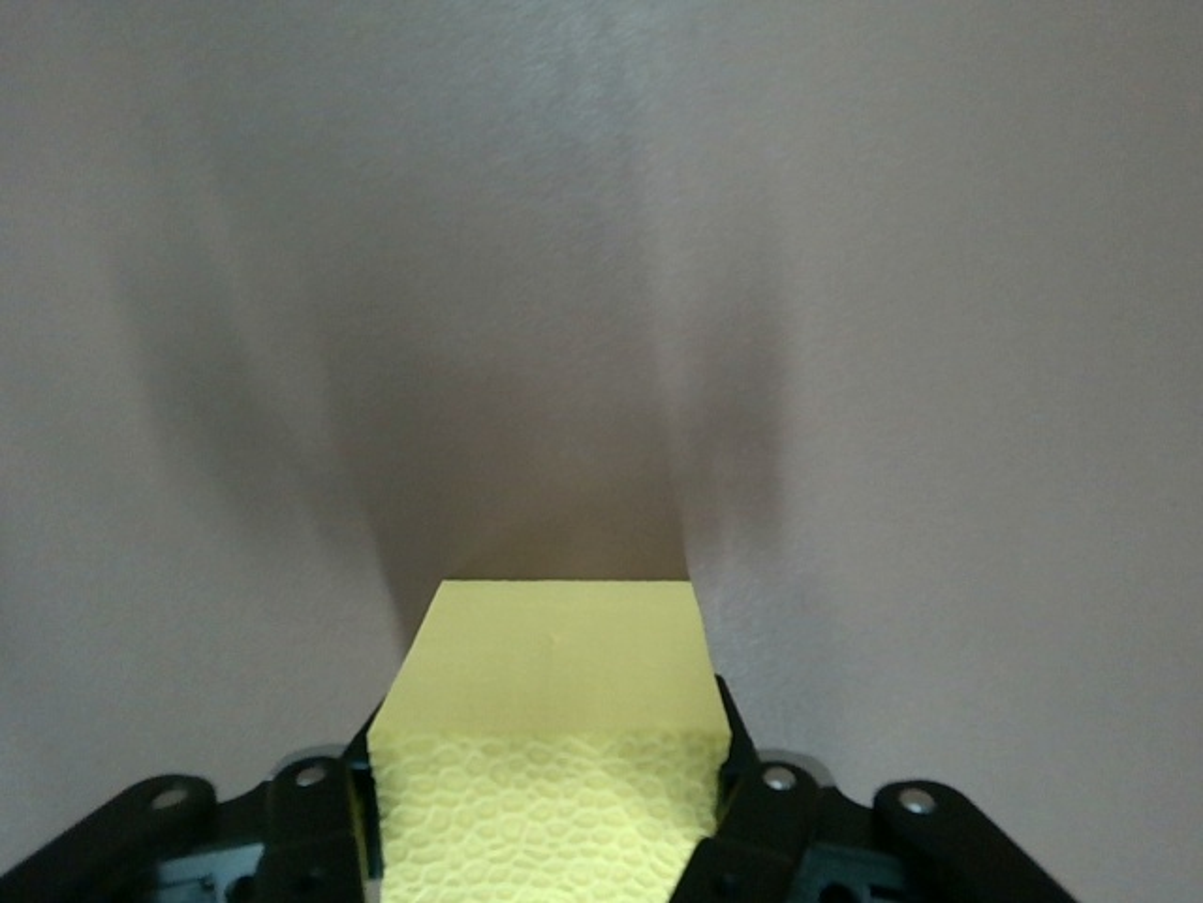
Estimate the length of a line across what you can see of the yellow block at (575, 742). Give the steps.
Physical size ≈ 5.9 cm
Edge pixels: (369, 742), (730, 742)
Apparent size = 730 - 369 = 361 px
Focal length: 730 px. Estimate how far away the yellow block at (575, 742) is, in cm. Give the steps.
Depth = focal length * physical size / apparent size = 730 * 5.9 / 361 = 11.9 cm
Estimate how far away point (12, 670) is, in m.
0.178
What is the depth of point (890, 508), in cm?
17.3
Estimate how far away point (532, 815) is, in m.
0.120
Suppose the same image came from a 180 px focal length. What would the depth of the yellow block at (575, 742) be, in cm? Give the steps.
Depth = focal length * physical size / apparent size = 180 * 5.9 / 361 = 2.9 cm
